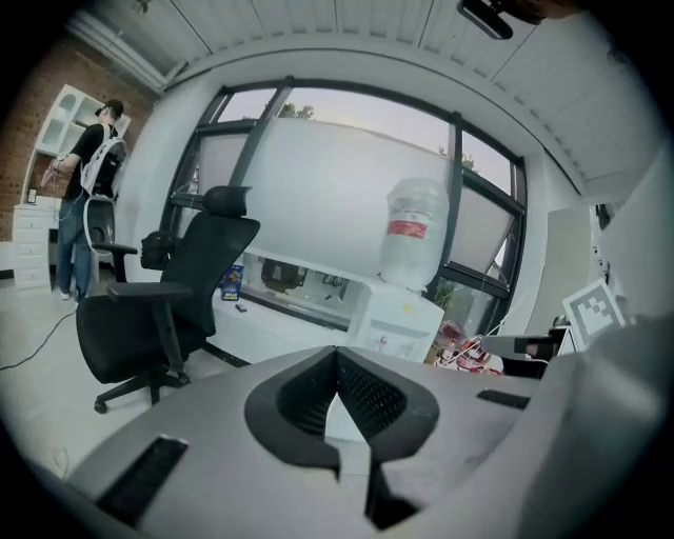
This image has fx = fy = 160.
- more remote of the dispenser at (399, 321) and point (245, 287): Point (245, 287).
